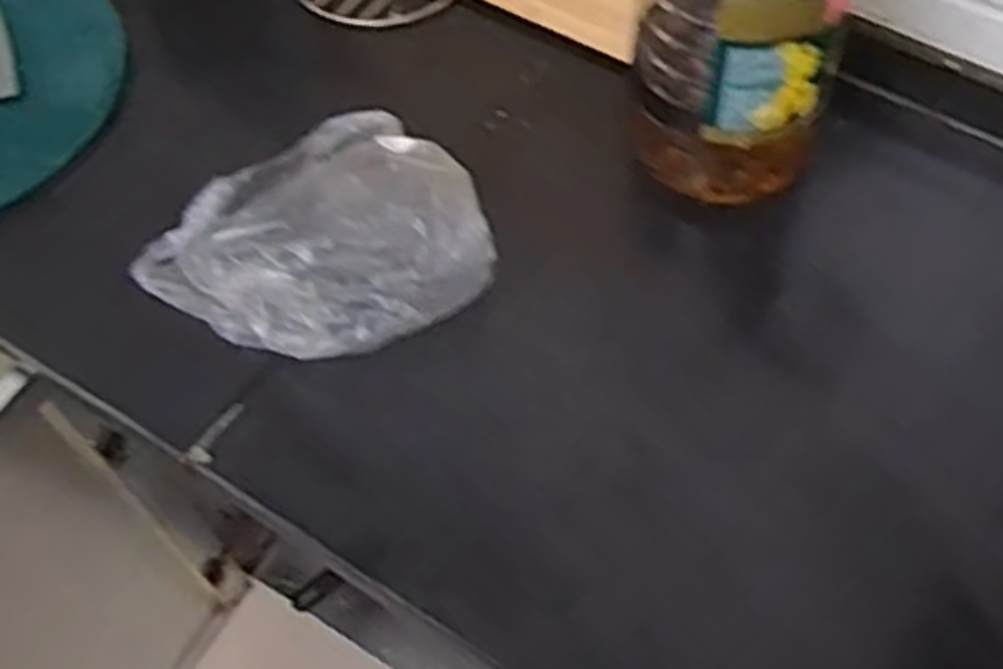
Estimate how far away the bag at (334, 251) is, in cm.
82.1
